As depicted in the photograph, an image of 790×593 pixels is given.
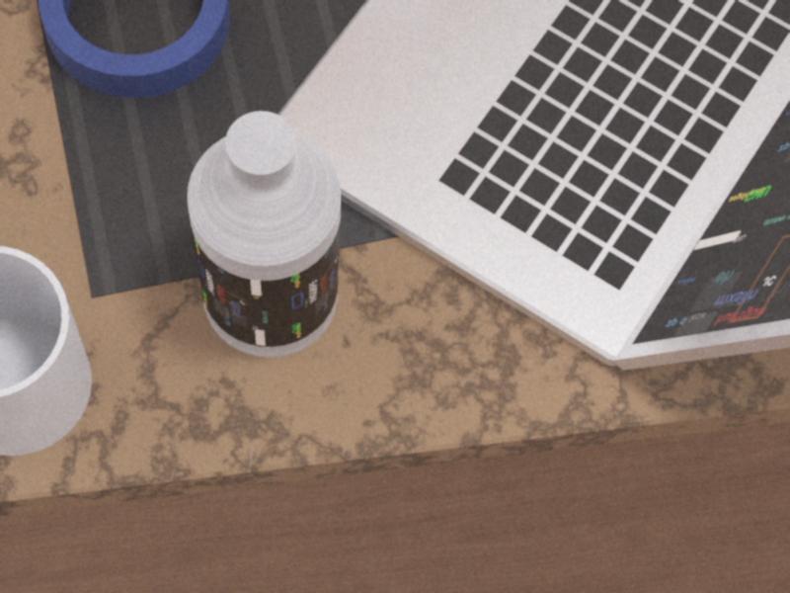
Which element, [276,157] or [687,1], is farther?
[687,1]

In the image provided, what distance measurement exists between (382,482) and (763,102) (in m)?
0.78

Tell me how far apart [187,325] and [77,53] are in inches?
6.23

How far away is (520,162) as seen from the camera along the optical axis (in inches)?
35.60

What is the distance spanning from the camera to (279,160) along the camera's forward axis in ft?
2.37

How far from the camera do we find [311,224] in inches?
29.90

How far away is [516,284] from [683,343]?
0.341 feet

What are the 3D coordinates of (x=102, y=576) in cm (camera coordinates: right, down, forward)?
(-26.9, 25.7, 157.4)

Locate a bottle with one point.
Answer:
(267, 236)

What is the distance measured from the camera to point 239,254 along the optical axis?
0.76 metres

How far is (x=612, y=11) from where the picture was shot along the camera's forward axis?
94.2 centimetres

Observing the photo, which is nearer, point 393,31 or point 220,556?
point 393,31

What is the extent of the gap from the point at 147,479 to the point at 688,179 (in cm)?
32.2

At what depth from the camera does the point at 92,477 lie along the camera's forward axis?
0.84 metres

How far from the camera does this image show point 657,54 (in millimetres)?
934

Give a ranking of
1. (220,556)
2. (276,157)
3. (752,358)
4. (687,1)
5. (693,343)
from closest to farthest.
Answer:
(276,157) < (693,343) < (752,358) < (687,1) < (220,556)

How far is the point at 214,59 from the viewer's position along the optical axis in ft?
3.07

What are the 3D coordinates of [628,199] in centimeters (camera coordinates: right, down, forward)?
(12.3, -5.1, 89.9)
